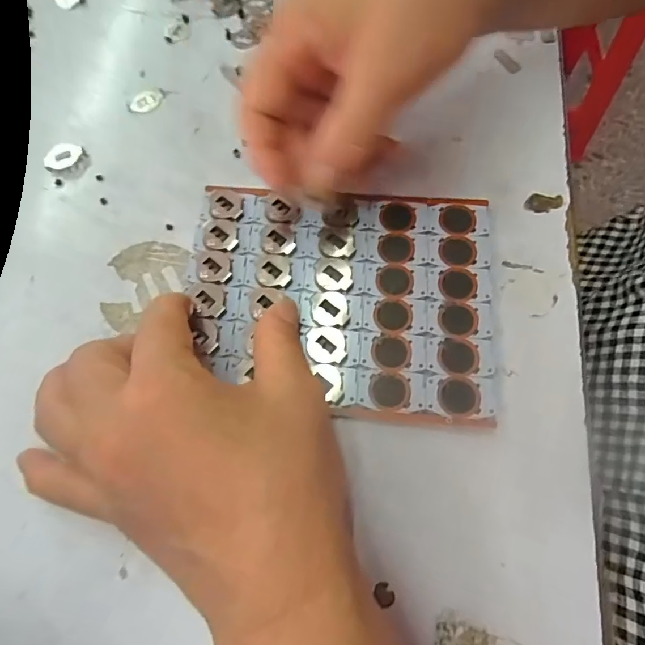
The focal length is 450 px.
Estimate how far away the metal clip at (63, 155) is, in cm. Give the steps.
Edges: (44, 157), (81, 157)
Physical span ≈ 2.1 cm
Span in the image = 81 - 44 = 37 px
Depth = focal length · physical span / span in the image = 450 · 2.1 / 37 = 25.5 cm
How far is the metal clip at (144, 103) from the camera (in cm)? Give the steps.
Edges: (128, 103), (163, 99)
Physical span ≈ 2.1 cm
Span in the image = √((163 - 128)² + (103 - 99)²) = 35 px
Depth = focal length · physical span / span in the image = 450 · 2.1 / 35 = 27.0 cm
